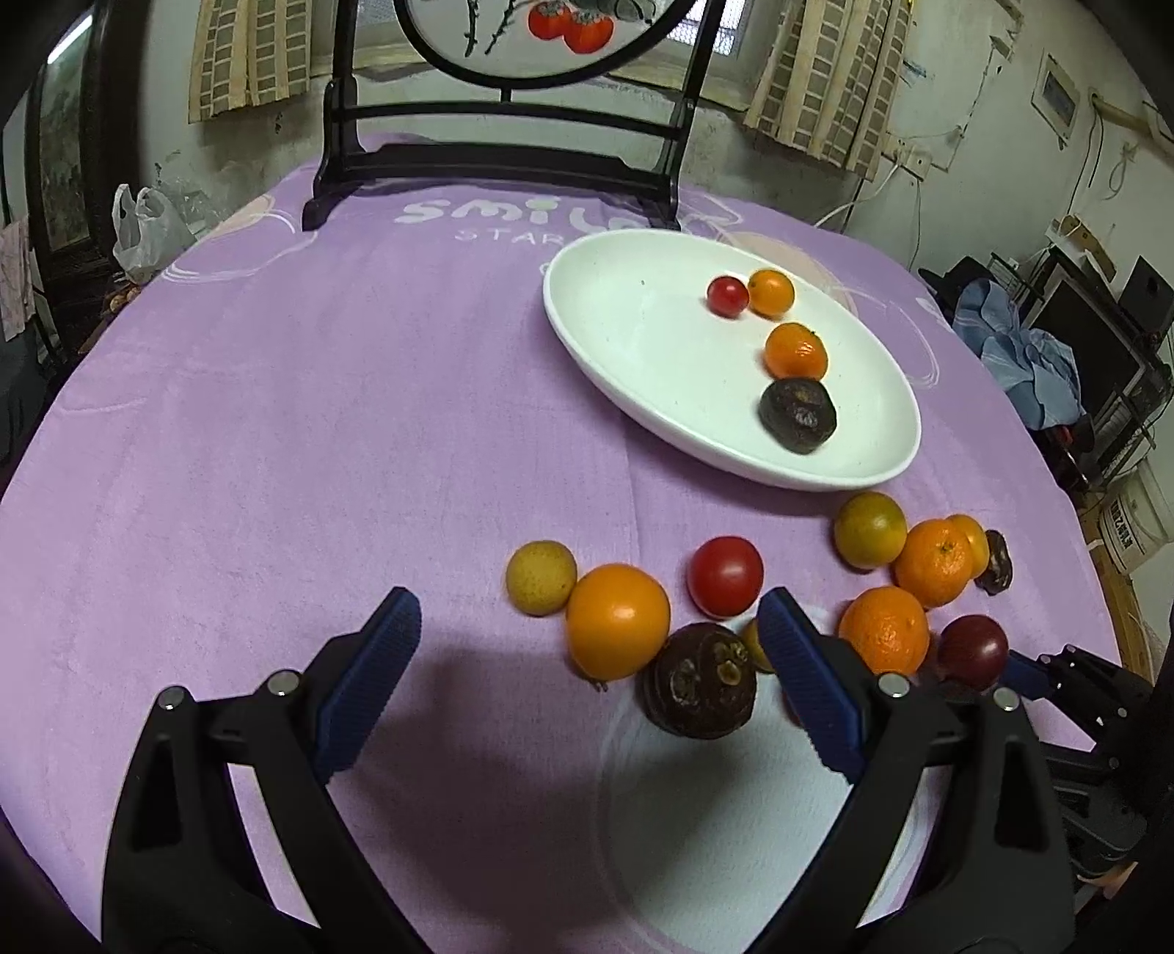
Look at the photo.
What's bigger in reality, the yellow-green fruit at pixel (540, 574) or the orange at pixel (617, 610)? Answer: the orange
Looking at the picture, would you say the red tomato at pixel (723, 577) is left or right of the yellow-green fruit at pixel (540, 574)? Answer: right
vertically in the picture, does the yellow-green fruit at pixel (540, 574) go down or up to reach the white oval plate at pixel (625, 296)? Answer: up
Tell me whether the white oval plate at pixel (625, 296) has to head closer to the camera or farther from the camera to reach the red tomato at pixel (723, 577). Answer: closer
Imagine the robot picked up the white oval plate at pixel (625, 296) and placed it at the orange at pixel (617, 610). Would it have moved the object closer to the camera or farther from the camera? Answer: closer
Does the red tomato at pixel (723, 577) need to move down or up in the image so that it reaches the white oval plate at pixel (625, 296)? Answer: up
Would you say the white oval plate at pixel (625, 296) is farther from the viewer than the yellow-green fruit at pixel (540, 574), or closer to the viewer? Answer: farther
